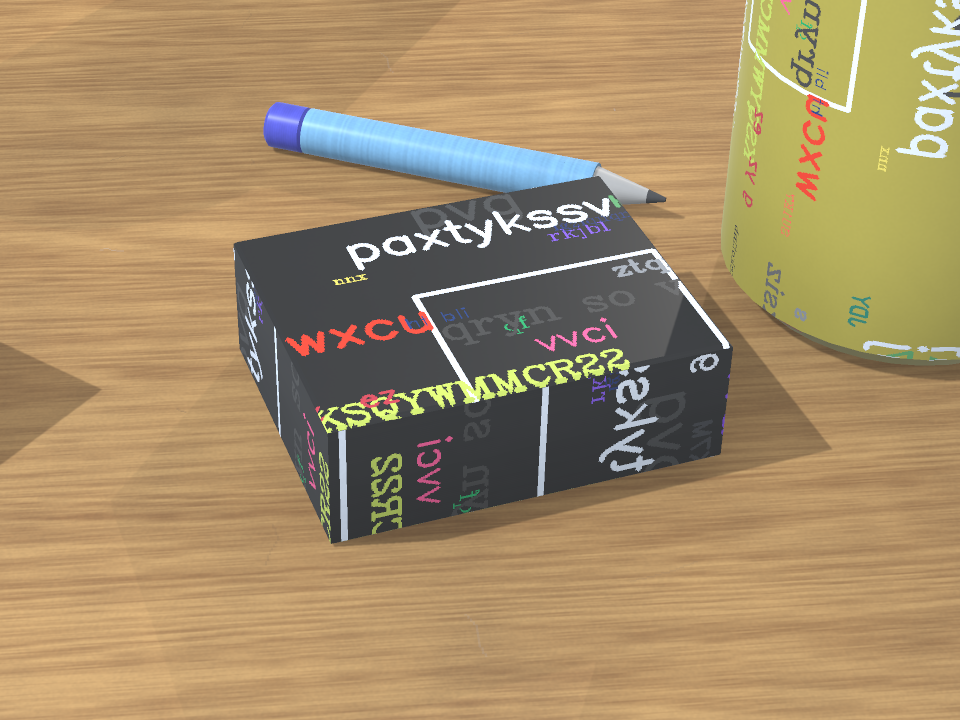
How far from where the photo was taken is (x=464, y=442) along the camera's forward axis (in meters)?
0.41

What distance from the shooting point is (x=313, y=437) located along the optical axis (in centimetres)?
40.7

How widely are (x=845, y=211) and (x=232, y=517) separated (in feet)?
0.47

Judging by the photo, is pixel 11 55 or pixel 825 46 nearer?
pixel 825 46

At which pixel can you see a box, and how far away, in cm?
(476, 355), 41.4 cm

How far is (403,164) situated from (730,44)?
117mm

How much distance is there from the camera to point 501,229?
1.478 ft

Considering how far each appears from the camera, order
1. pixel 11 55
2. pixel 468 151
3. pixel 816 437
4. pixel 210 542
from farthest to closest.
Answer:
pixel 11 55
pixel 468 151
pixel 816 437
pixel 210 542

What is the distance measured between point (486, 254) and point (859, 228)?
0.08m

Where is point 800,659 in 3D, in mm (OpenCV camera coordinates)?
(60, 56, 390)

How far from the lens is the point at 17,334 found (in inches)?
18.34

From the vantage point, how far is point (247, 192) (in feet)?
1.69

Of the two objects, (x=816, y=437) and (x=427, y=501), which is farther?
(x=816, y=437)

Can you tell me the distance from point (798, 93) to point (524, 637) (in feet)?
0.42

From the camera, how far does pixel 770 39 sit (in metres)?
0.44

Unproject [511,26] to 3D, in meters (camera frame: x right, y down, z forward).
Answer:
(0.009, -0.094, 0.588)

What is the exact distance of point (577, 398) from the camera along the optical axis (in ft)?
1.35

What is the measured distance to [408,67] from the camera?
0.57m
